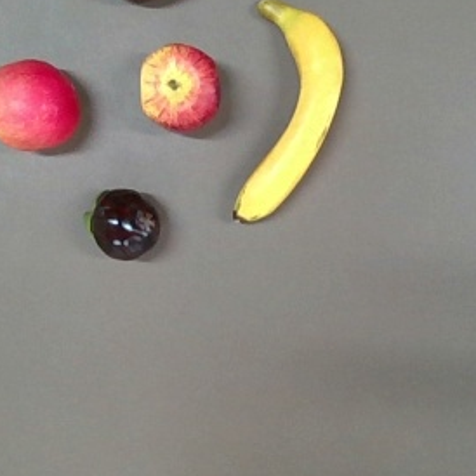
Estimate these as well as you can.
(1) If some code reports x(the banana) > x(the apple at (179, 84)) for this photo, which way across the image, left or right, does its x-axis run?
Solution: Right
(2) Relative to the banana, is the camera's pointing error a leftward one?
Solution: Yes
